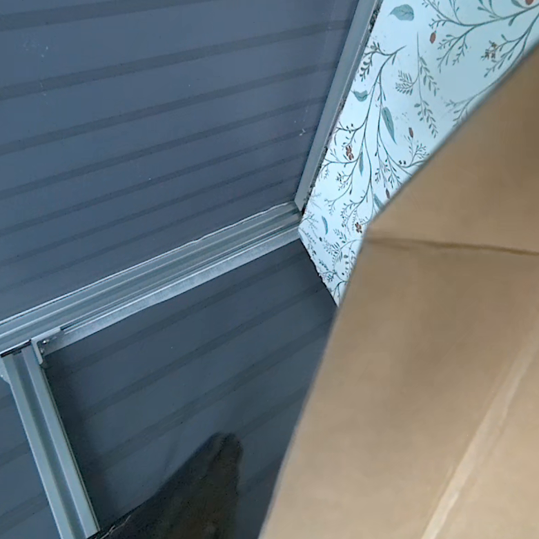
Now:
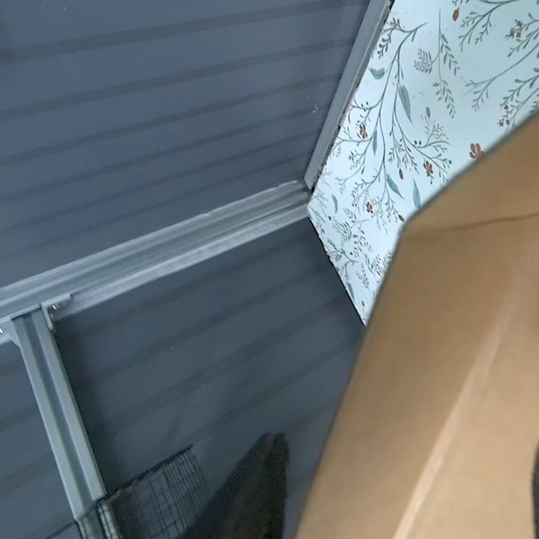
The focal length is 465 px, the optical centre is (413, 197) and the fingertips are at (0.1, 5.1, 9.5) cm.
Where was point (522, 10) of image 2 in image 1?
[495, 32]
